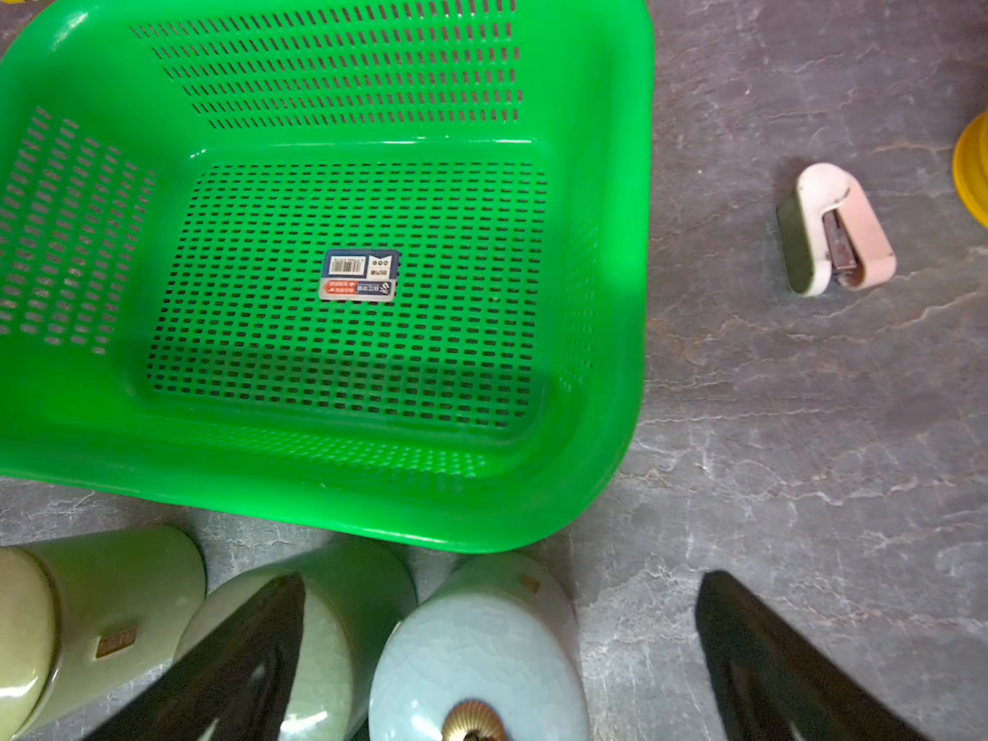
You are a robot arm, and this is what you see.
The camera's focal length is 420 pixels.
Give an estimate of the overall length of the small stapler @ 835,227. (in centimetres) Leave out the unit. 6.6
